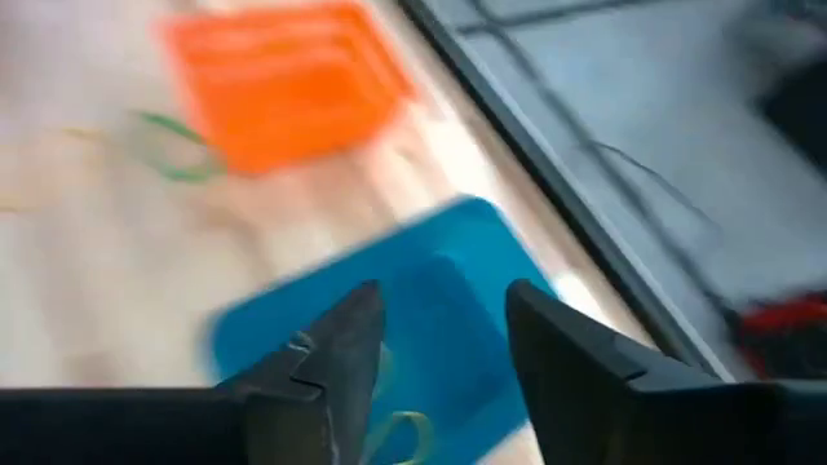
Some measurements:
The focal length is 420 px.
To get the blue basket at (x=446, y=264) over to the orange basket at (x=293, y=83), would it have to go right or left in the image?
A) left
B) right
Answer:
A
In the image, to move the orange basket at (x=293, y=83) to the blue basket at (x=446, y=264), is the direction down or up?
A) down
B) up
Answer:
A
